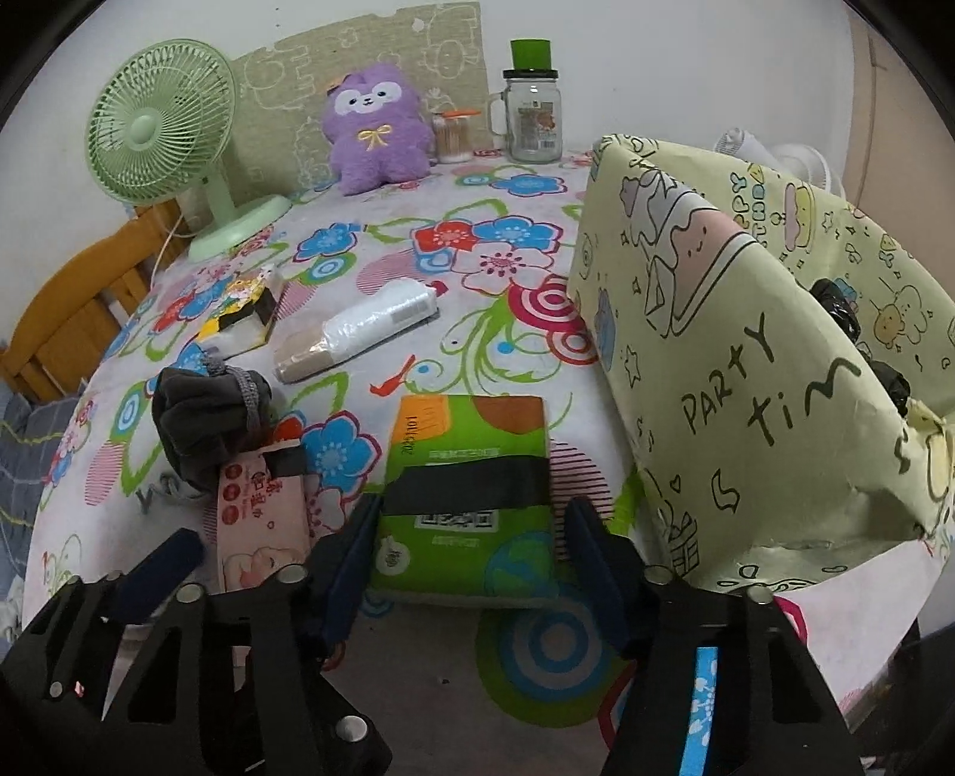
<question>Let's figure out how wide the green tissue pack is.</question>
<answer>Around 5.0 cm, I'd say.</answer>
<question>depth of the purple plush</question>
<answer>I'd estimate 34.5 cm.</answer>
<question>Tell me the distance from the viewpoint to the green tissue pack.</question>
<answer>That's 11.3 cm.</answer>
